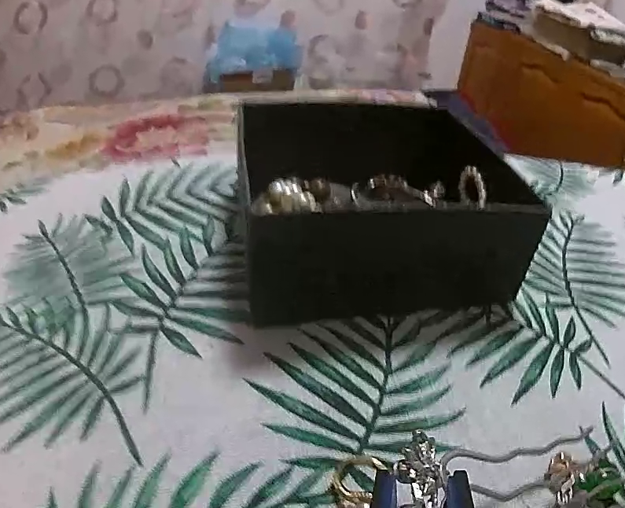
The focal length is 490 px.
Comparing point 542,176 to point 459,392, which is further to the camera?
point 542,176

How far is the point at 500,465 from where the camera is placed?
150 millimetres

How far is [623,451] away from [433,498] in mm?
107

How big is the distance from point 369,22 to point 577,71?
2.999ft

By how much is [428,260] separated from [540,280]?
0.089m

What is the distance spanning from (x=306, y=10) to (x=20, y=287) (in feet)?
6.571

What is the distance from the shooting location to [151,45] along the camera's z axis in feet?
5.997

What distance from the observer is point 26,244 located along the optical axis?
9.95 inches

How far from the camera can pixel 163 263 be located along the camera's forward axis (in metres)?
0.237

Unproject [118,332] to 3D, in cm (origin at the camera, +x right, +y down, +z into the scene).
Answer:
(-8.6, 2.9, 19.8)

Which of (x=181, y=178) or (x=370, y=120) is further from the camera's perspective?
(x=181, y=178)

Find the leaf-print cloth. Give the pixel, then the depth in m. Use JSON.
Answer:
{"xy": [31, 381], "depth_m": 0.175}

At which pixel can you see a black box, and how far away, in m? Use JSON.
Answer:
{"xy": [384, 255], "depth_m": 0.190}

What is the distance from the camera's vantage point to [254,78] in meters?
1.818

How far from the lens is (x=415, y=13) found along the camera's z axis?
1.974m

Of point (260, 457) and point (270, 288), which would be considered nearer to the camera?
point (260, 457)

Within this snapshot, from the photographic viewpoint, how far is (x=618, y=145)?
4.343 feet

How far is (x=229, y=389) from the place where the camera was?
0.577 ft

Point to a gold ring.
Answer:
[353, 487]

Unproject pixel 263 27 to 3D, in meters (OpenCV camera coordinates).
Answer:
(-0.250, -0.973, 1.917)
